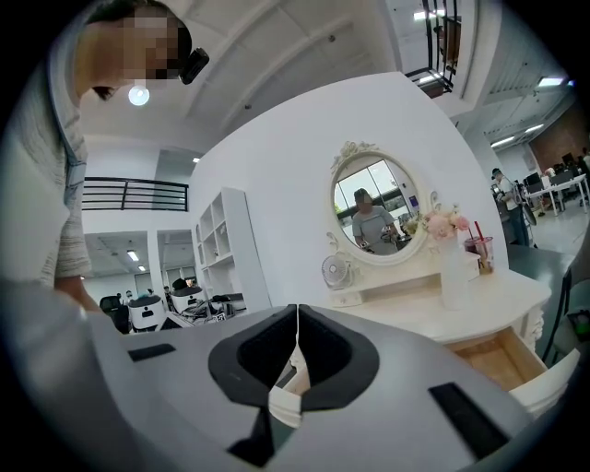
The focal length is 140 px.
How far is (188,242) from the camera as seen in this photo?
340.4cm

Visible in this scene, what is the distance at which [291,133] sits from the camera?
38.99 inches

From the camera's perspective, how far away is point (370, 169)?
681 millimetres

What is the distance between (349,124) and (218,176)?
180.6 centimetres

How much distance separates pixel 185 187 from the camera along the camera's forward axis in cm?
295.1

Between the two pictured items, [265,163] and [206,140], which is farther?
[206,140]

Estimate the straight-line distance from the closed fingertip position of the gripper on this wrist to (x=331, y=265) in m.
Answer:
0.66

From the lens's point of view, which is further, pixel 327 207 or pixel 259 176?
pixel 259 176

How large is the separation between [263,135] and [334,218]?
1.14m

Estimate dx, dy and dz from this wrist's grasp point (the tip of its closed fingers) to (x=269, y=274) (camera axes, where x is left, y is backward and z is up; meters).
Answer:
(0.236, -1.068, -0.285)

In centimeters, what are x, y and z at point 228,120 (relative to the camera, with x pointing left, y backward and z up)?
(248.6, -383.8, 413.6)

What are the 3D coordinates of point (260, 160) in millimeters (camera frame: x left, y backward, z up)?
(356, -1219, 717)

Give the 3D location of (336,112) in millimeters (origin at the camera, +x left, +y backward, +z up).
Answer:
(-268, -747, 835)

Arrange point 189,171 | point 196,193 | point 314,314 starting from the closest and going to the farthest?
point 314,314 < point 196,193 < point 189,171

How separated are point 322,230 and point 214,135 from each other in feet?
17.07

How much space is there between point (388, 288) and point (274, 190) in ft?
3.43

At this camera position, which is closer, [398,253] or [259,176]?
[398,253]

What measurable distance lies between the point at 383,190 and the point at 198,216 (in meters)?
2.82

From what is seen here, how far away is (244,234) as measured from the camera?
1.22 m

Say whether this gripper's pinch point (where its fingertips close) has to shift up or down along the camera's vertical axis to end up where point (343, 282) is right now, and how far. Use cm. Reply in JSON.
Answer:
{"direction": "down", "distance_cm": 19.5}

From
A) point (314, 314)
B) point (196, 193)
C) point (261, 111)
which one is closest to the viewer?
point (314, 314)

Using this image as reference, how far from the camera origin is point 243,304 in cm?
105.5

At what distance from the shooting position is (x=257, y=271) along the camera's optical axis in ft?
3.94

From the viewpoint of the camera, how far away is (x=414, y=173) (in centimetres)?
52.9

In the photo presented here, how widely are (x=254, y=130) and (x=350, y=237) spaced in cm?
150.1

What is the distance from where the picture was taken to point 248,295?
105.4 cm

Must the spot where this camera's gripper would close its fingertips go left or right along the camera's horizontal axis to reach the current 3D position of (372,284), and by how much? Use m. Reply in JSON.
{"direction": "right", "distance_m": 0.362}
